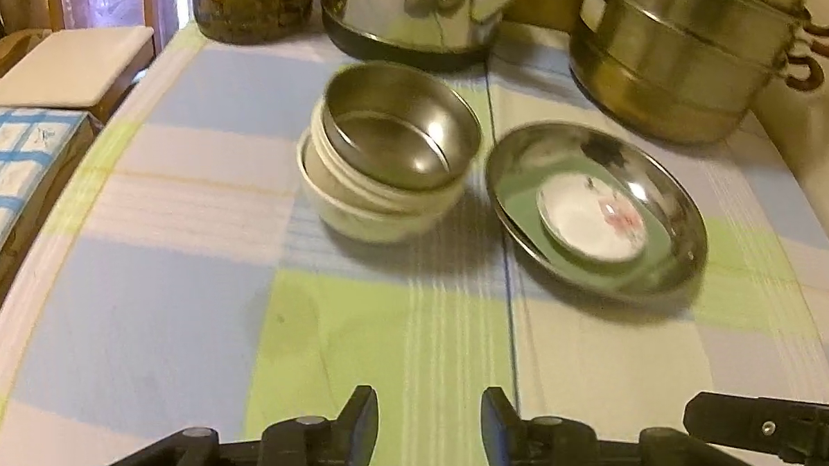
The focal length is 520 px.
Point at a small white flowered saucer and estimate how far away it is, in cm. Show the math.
Pixel: (590, 218)
Opposite edges: (540, 188), (641, 248)
Span in the image = sqrt((641 - 540)**2 + (248 - 188)**2) = 117 px
True span ~ 10.5 cm
Distance from the camera = focal length * true span / span in the image = 520 * 10.5 / 117 = 46.7 cm
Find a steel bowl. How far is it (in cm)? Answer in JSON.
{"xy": [399, 127], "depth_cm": 38.7}
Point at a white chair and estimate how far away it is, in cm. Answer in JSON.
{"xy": [77, 41], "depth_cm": 108.8}
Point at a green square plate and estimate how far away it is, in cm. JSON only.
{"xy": [656, 242], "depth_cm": 44.3}
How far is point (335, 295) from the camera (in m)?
0.370
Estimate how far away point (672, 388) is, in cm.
36.7
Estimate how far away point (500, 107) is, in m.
0.555
